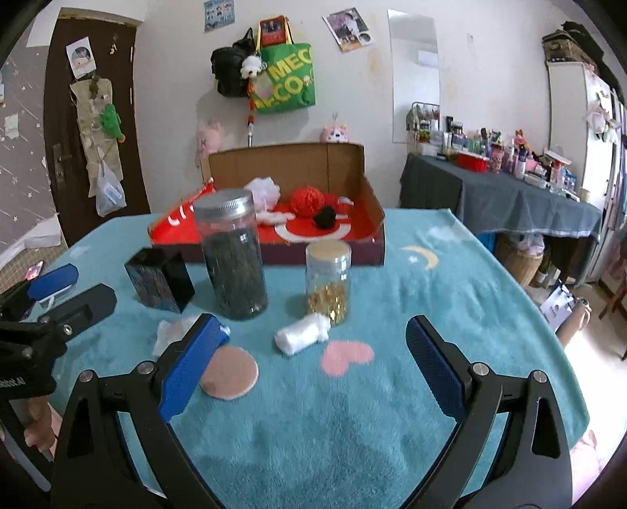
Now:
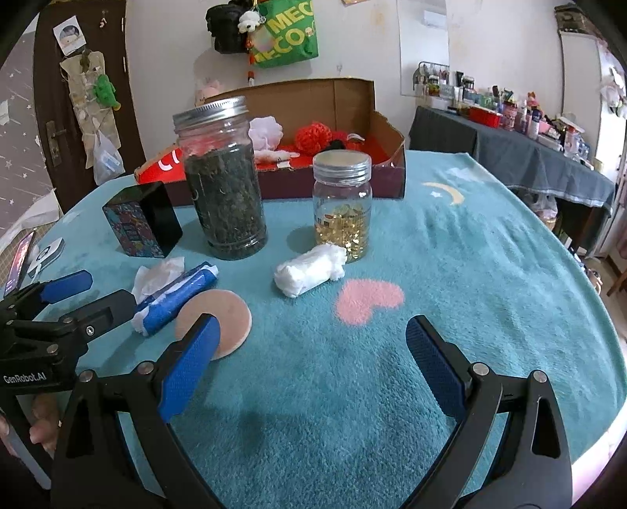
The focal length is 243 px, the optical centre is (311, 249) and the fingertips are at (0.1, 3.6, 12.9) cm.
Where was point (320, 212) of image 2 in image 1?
[311, 290]
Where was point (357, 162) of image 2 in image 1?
[340, 254]
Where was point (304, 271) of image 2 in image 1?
[298, 336]
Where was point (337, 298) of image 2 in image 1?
[323, 355]
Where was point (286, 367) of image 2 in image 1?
[283, 405]
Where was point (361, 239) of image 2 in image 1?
[342, 309]
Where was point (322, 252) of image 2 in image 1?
[311, 321]
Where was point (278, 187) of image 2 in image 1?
[276, 255]
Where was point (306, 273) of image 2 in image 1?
[299, 337]
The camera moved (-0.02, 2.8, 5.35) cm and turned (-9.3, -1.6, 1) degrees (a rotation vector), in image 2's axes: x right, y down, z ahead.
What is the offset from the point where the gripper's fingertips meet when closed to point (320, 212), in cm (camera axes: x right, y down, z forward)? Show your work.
In image 1: (311, 290)
Lens distortion: small
Without the rotation = (311, 290) rotated by (9.3, 1.6, -1) degrees = (318, 250)
Parallax in y = 250 - 212 = 38 px
Pixels from centre = 250 - 249 = 1 px
Depth = (focal length * move down - pixels from centre * move ahead) / parallax = (243 * 2.8 - 1 * 5.35) / 38 = (680.4 - 5.35) / 38 = 675.05 / 38 = 17.8 cm
Right of the camera = (x - centre x) * depth / focal length = (320 - 311) * 17.8 / 243 = 0.7 cm
Down from the camera = (y - centre y) * depth / focal length = (212 - 249) * 17.8 / 243 = -2.7 cm
Offset = (right, down, depth) - fingertips = (0.7, -2.7, 17.8) - (0.1, 3.6, 12.9) = (0.6, -6.3, 4.9) cm
Between the fingers? no
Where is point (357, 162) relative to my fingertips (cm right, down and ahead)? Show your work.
In image 1: (340, 254)
Lens distortion: too large to triangulate
Depth: about 14.8 cm
Right of the camera: about 3.0 cm
Down from the camera: about -5.7 cm
Offset = (right, down, depth) - fingertips = (3.0, -5.7, 14.8) - (0.1, 3.6, 12.9) = (2.9, -9.3, 1.9) cm
Between the fingers? no
